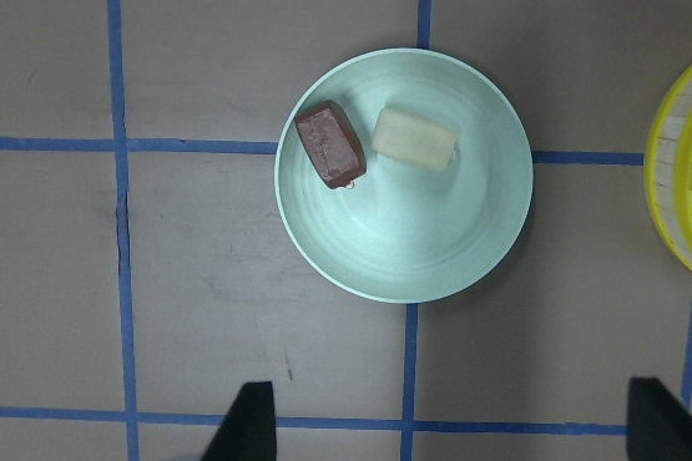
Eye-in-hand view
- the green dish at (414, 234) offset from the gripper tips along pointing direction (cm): 31.5
